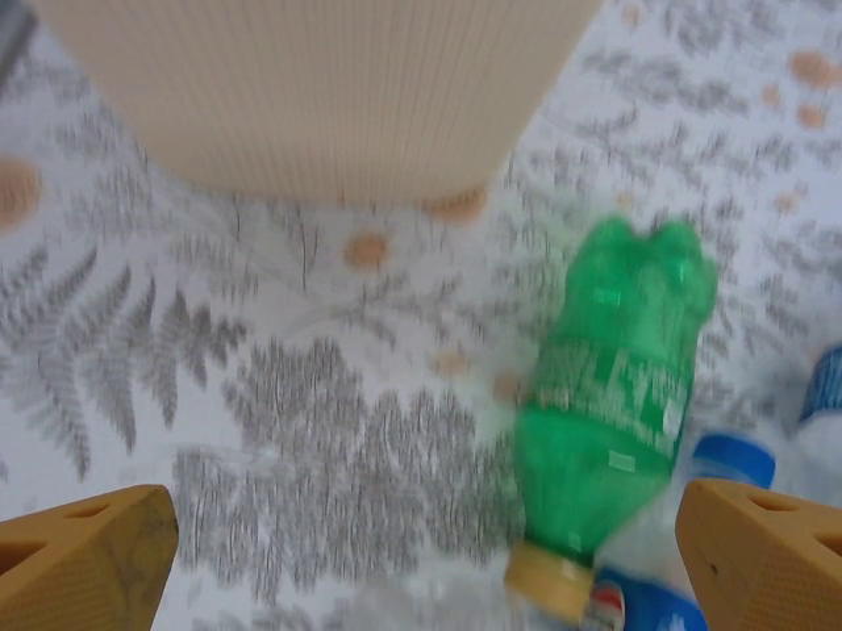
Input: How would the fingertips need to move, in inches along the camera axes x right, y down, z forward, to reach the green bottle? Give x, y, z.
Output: 2.7, -0.3, 3.5
